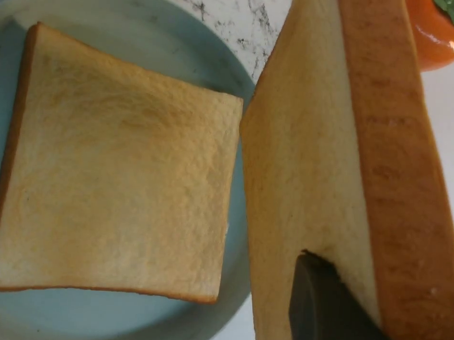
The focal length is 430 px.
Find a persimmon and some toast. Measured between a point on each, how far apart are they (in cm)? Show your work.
Persimmon: at (442, 18), depth ≈ 28.4 cm
Toast: at (108, 220), depth ≈ 18.2 cm
Difference across the image ≈ 23.7 cm
Depth difference = 28.4 − 18.2 = 10.2 cm
Distance = √(difference across the image² + depth difference²) = √(23.7² + 10.2²) = 25.8 cm
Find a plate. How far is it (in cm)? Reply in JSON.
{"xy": [142, 30], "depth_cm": 22.6}
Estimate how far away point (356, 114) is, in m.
0.09
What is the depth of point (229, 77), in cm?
24.4
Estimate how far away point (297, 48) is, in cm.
12.6
